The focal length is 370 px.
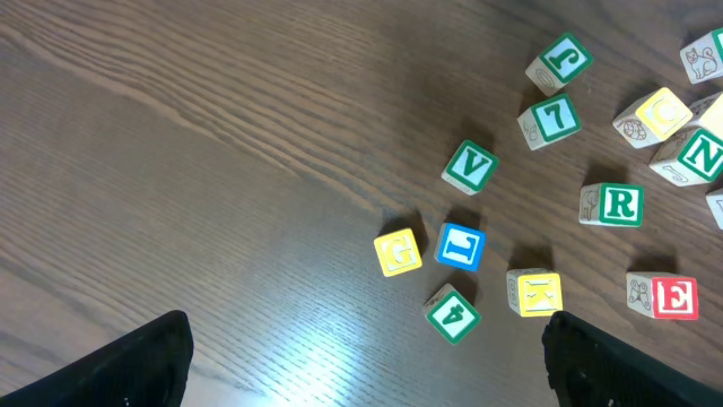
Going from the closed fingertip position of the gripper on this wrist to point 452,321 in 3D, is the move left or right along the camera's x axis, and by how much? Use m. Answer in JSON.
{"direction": "right", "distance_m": 0.066}

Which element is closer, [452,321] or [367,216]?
[452,321]

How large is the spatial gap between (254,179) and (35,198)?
0.697 feet

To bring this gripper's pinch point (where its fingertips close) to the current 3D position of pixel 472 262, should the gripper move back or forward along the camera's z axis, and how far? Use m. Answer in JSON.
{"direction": "forward", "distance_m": 0.175}

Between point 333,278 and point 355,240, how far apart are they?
0.037 m

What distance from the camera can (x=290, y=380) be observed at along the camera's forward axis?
30.8 centimetres

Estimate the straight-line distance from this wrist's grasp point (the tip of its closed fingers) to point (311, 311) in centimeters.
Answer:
22.6

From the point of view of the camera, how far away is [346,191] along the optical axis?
31.2cm

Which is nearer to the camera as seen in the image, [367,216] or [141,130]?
[367,216]

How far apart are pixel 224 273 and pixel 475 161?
8.99 inches

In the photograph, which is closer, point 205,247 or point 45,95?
point 205,247

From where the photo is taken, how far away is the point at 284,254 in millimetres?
314

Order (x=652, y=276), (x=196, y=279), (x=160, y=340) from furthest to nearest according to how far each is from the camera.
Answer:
(x=196, y=279), (x=652, y=276), (x=160, y=340)

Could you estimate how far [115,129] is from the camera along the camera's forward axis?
0.334 metres

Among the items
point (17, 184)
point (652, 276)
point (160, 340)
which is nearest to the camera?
point (160, 340)

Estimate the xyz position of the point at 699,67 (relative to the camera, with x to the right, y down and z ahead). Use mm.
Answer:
(260, -106, 281)

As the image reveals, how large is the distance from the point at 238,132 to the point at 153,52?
11.4cm

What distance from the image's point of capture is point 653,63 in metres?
0.294

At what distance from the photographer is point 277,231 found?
1.035 feet

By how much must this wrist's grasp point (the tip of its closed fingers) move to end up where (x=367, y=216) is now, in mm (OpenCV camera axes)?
(4, -23, 214)

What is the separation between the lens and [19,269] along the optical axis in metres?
0.336

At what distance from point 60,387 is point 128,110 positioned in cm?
34.0

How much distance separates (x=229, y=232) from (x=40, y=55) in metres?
0.254

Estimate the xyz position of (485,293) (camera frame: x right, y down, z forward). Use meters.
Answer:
(0.098, 0.073, 0.297)

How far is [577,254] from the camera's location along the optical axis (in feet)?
0.958

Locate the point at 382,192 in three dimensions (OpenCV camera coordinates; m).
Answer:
(0.015, -0.009, 0.309)

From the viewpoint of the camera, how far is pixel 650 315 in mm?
262
